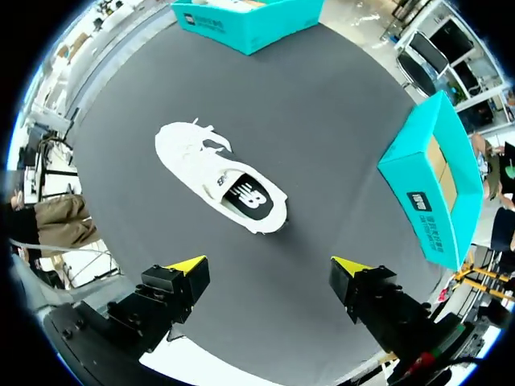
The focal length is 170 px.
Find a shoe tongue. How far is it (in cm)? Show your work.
Position in the image: (222, 181)
Endpoints: (210, 195), (231, 169)
Span in the image = sqrt((231 - 210)^2 + (195 - 169)^2) = 33 px
Physical span: about 4.7 cm
Depth = focal length * physical span / span in the image = 170 * 4.7 / 33 = 24.2 cm
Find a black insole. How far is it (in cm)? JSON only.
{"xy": [247, 195], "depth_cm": 27.7}
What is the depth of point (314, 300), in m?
0.317
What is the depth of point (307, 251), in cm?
31.6
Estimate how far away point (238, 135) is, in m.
0.311
